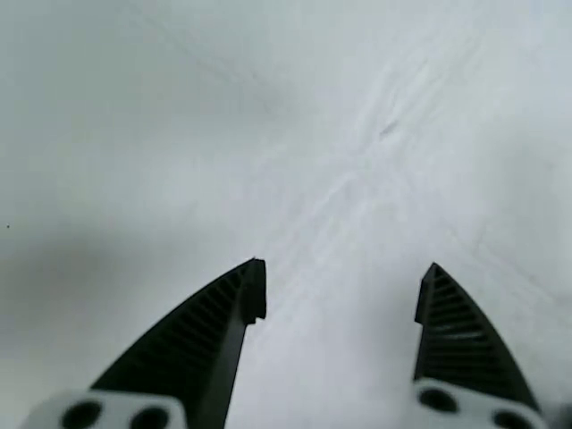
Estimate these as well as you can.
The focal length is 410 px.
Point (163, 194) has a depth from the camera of 7.9 in.
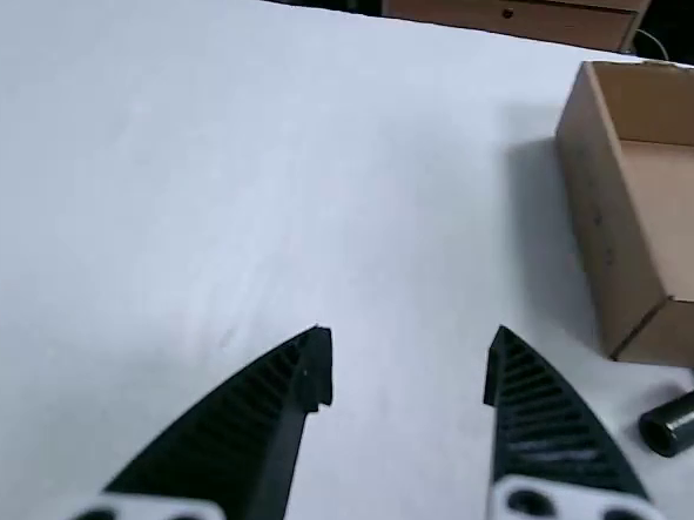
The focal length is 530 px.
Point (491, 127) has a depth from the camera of 12.3 in.
